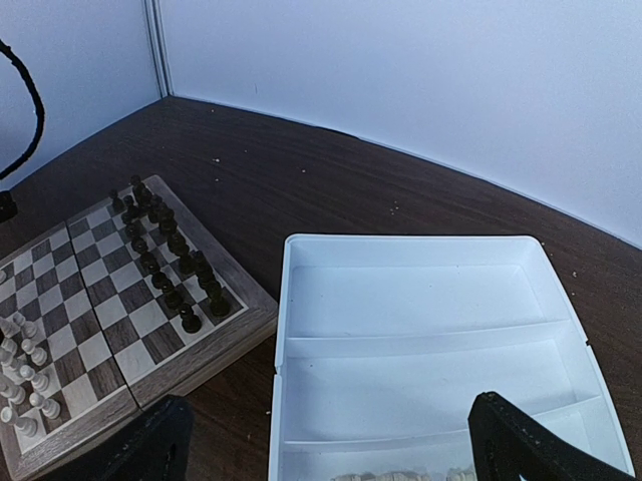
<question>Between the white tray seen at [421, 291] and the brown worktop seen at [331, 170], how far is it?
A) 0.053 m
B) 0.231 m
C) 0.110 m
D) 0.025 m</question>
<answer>B</answer>
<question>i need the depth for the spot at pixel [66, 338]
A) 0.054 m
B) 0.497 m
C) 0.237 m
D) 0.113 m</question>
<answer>C</answer>
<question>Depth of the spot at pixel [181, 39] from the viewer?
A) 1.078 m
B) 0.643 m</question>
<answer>B</answer>
